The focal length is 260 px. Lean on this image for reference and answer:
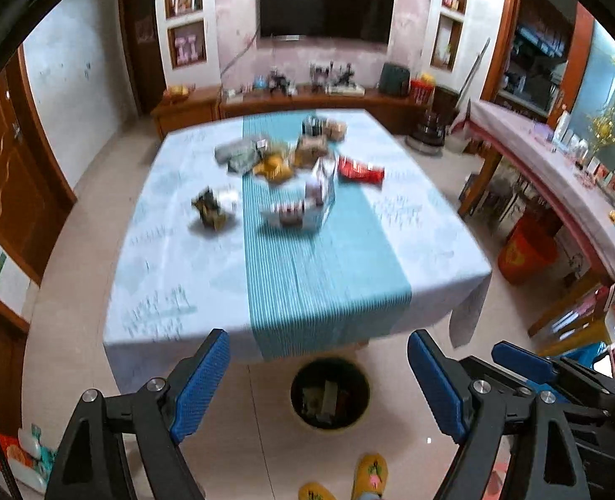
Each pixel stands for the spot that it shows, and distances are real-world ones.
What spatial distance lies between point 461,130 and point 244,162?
1233 millimetres

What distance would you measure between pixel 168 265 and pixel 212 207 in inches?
4.52

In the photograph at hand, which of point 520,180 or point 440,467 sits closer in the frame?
point 440,467

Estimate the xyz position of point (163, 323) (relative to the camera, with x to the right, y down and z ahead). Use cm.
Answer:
(-19.9, 9.7, 30.4)

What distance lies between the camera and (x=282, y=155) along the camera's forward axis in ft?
1.747

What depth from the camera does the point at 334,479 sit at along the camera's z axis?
0.608 m

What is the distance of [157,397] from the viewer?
0.216ft

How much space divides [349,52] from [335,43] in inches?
6.07

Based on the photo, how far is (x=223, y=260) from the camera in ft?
1.223

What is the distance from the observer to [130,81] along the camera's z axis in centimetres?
221.7

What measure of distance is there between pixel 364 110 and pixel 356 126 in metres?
1.405

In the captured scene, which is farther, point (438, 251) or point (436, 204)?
point (436, 204)

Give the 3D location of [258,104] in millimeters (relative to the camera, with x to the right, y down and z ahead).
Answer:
(-356, -1058, 1637)

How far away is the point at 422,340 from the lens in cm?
9.8

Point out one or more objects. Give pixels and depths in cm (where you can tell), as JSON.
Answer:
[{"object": "long side table", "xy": [547, 157]}, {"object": "teal runner", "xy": [317, 274], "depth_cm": 36.1}, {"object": "orange bucket", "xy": [526, 253], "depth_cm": 95.3}, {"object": "round bin", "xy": [330, 394], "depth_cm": 73.7}, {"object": "red wrapper", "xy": [361, 172], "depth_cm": 49.4}, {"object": "white carton", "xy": [304, 203], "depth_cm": 38.2}]

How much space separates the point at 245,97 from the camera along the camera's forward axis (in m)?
1.690

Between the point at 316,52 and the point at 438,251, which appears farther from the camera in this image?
the point at 316,52

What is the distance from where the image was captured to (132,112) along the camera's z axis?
253.3cm
